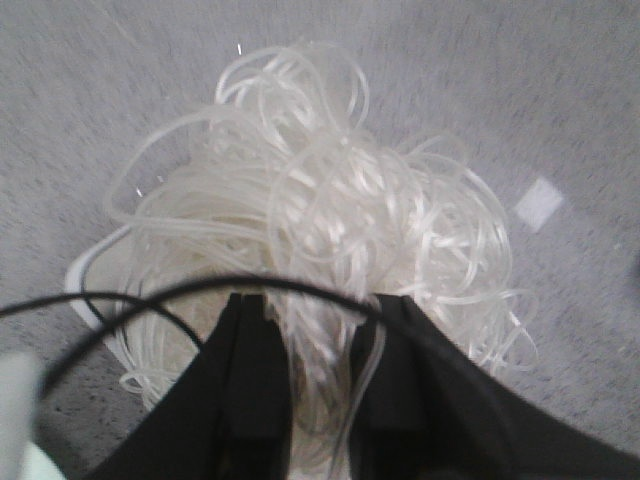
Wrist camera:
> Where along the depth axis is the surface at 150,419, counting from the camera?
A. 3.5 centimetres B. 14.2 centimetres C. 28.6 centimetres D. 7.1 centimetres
D. 7.1 centimetres
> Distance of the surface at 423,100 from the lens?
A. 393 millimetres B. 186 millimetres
A. 393 millimetres
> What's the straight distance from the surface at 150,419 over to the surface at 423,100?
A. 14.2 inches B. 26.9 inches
A. 14.2 inches
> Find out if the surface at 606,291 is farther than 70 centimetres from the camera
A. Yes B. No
B. No
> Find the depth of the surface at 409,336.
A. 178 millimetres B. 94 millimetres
B. 94 millimetres
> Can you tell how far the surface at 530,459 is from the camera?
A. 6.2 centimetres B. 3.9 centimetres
A. 6.2 centimetres
